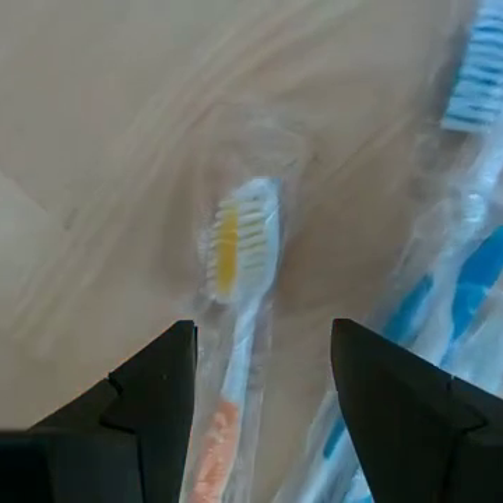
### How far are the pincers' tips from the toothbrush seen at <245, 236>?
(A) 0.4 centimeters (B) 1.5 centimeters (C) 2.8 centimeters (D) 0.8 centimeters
C

